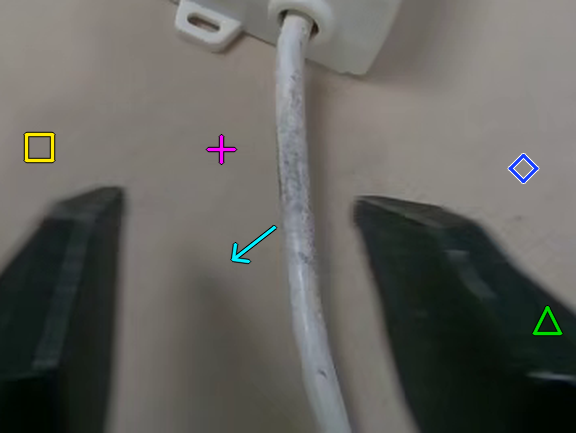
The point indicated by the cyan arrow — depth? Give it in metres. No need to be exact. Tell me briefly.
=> 0.15 m.
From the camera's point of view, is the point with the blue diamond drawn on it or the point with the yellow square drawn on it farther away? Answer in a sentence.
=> That would be the point with the blue diamond drawn on it.
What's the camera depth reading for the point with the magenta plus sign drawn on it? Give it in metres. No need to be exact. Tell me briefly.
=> 0.16 m.
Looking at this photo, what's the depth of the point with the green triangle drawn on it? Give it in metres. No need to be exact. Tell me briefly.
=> Depth: 0.07 m.
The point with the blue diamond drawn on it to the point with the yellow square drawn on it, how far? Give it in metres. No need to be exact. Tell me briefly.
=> approx 0.12 m
